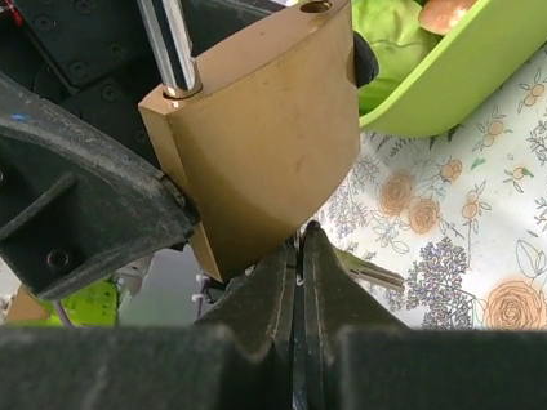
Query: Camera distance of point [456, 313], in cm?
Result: about 32.3 cm
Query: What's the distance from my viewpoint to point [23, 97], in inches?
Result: about 4.8 in
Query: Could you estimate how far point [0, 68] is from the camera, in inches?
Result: about 6.7 in
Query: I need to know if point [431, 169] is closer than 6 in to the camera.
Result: no
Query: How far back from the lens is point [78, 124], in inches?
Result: about 4.4 in
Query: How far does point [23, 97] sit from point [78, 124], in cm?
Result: about 2.0 cm
